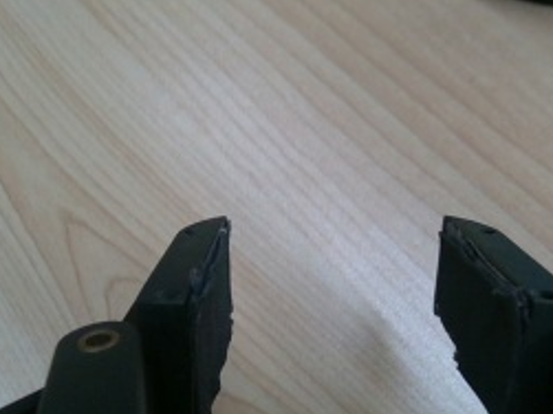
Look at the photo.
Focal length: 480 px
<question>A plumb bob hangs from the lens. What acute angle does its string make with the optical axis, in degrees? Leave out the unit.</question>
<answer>22</answer>
